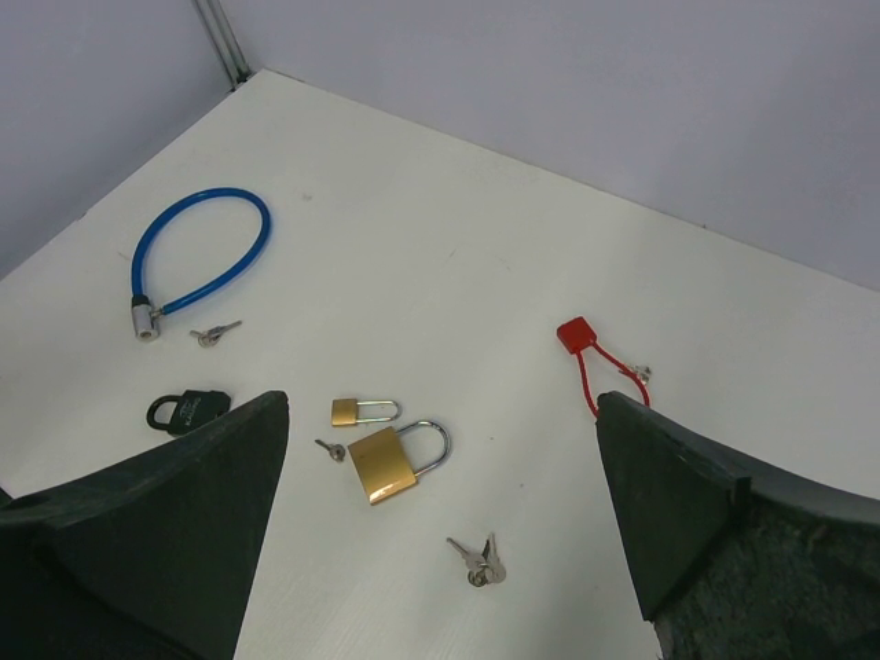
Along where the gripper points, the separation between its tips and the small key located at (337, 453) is 185 millimeters.
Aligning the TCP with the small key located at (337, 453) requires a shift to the left.
